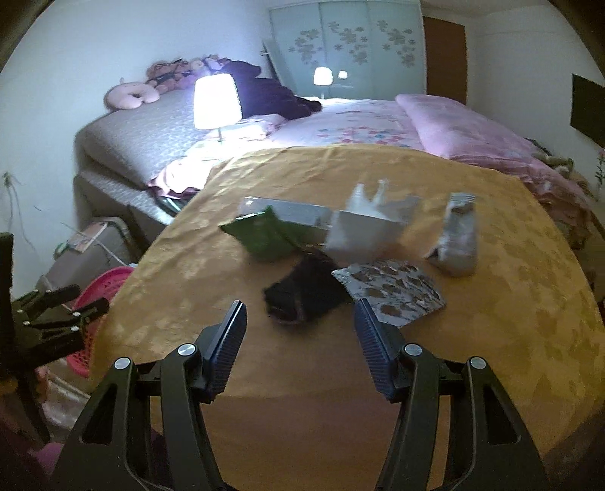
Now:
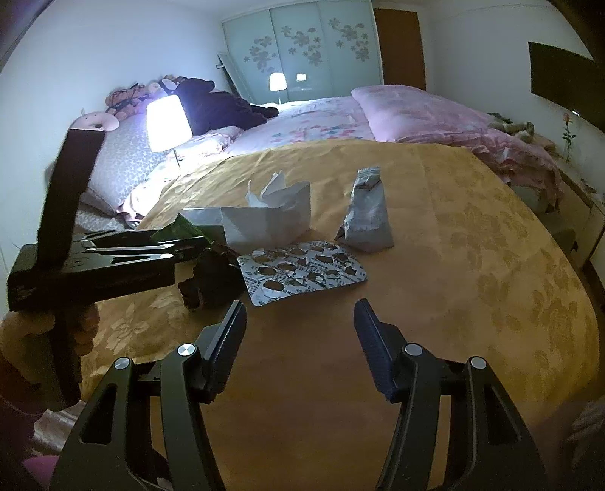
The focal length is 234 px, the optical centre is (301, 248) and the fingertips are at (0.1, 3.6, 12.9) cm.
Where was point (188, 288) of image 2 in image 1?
[281, 296]
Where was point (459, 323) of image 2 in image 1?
[524, 351]
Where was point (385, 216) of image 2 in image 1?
[474, 243]
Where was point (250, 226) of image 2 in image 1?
[359, 236]
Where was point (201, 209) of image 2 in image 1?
[281, 202]
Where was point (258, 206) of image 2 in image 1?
[375, 216]
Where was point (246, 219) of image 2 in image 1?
[358, 227]
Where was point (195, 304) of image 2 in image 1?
[291, 317]
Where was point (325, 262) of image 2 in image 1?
[417, 285]
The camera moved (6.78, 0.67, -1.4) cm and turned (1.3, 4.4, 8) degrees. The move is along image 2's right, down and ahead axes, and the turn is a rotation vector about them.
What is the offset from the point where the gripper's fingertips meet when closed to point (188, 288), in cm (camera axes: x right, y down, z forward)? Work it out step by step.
Same point in image 1: (281, 296)
Lens distortion: too large to triangulate
Depth ≈ 16.6 cm
Right of the camera ≈ -8.8 cm
Down from the camera ≈ 3.1 cm
Offset = (right, down, depth) − fingertips = (-8.8, 3.1, 16.6) − (0.1, 3.6, 12.9) = (-8.9, -0.5, 3.7) cm
Would the fingertips close on that exact spot? no
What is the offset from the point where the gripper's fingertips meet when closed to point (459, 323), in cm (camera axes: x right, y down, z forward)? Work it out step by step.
Same point in image 1: (524, 351)
Lens distortion: too large to triangulate
Depth ≈ 13.4 cm
Right of the camera ≈ 11.5 cm
Down from the camera ≈ 5.4 cm
Offset = (right, down, depth) − fingertips = (11.5, 5.4, 13.4) − (0.1, 3.6, 12.9) = (11.4, 1.8, 0.5) cm
Would the fingertips close on that exact spot? no
